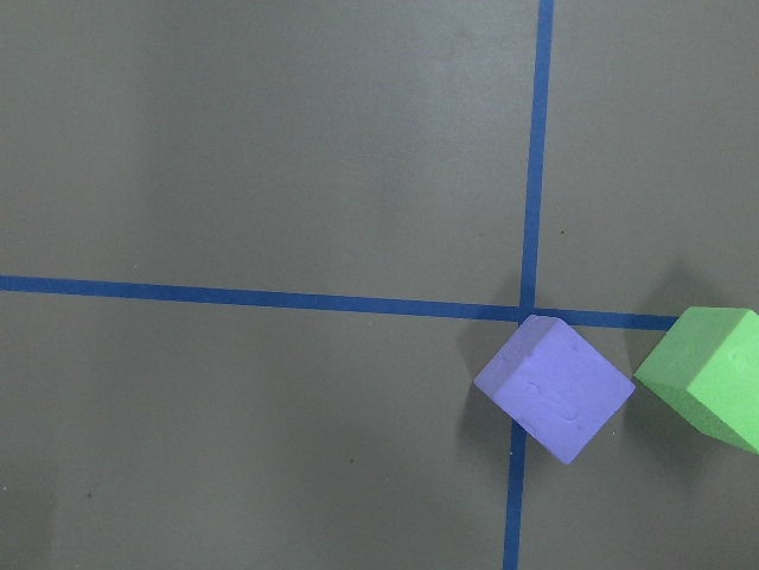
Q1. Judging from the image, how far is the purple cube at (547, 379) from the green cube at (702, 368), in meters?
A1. 0.088 meters.

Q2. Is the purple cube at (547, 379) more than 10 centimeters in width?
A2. No.

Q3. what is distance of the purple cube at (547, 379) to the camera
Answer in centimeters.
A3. 30.8 centimeters.

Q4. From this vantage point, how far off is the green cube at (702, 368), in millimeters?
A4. 308 millimeters.

